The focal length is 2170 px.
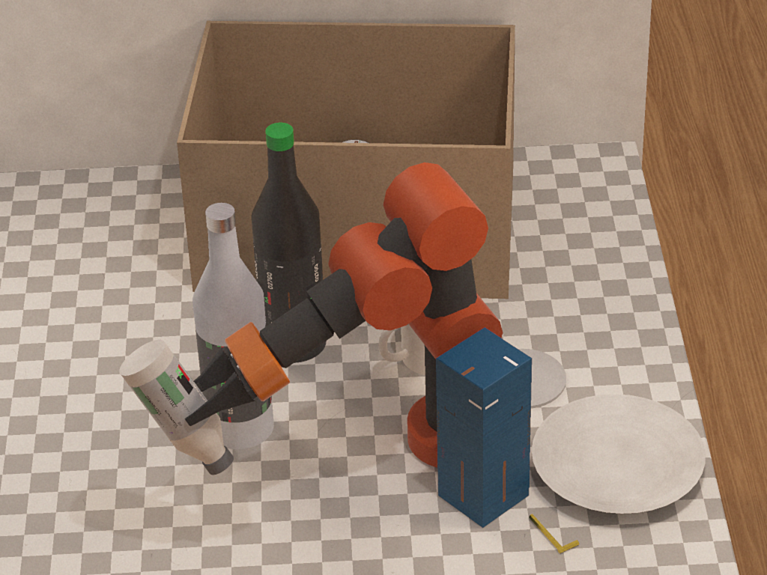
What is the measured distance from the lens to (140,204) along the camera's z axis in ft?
9.044

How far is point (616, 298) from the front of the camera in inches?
101.83

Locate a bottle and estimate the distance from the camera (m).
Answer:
[285, 232], 2.393 m

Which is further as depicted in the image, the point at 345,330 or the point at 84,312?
the point at 84,312

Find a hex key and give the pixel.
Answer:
(551, 538)

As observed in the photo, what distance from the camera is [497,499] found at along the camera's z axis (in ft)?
7.512

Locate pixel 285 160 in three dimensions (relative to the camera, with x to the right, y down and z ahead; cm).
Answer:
(-10.6, -13.8, 235.9)

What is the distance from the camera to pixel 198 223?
8.369ft

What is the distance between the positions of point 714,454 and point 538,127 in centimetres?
74.9

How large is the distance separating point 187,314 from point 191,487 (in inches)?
11.62

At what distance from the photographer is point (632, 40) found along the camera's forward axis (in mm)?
2738

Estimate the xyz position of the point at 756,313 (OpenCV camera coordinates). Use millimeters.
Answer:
(615, 43, 3577)

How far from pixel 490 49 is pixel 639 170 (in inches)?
10.58

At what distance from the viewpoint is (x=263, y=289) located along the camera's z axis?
2.459 m

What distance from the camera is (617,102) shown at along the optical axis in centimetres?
279.7

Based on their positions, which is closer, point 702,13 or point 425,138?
point 425,138

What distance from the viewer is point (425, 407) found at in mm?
2394

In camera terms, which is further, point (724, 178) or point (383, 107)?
point (724, 178)

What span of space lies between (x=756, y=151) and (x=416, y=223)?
1.894m
